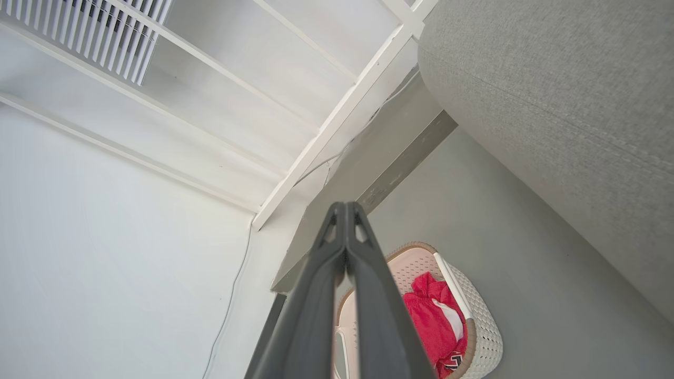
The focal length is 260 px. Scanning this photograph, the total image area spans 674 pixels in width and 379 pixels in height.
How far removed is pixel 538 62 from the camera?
0.20 m

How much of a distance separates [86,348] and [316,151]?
36.10 inches

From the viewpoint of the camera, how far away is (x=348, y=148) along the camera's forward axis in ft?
3.37

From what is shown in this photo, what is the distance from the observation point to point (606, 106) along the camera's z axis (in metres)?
0.15

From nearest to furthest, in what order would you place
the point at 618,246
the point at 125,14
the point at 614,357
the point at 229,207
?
the point at 618,246 < the point at 614,357 < the point at 125,14 < the point at 229,207

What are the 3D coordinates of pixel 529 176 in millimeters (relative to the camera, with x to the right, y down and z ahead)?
(197, -12, 268)

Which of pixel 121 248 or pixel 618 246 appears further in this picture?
pixel 121 248

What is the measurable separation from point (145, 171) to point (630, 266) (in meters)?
1.08

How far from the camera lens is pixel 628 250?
6.80 inches

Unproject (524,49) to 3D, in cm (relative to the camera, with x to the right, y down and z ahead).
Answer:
(15.7, -11.7, 21.6)

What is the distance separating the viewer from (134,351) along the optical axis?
792 mm

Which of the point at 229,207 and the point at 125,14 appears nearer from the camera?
the point at 125,14

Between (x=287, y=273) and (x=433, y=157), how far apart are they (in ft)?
2.17

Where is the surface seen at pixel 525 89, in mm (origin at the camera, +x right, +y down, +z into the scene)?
(155, -82, 214)

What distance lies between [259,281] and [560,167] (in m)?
1.01

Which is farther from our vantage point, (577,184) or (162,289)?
(162,289)

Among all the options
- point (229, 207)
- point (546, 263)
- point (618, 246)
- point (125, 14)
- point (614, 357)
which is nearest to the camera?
point (618, 246)

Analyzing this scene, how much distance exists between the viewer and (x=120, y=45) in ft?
2.32

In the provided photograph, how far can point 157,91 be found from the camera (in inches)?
33.58

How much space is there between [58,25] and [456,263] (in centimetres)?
118.2

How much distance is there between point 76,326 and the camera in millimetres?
726

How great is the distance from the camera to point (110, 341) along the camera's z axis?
76.4 centimetres

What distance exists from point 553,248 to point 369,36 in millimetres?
796
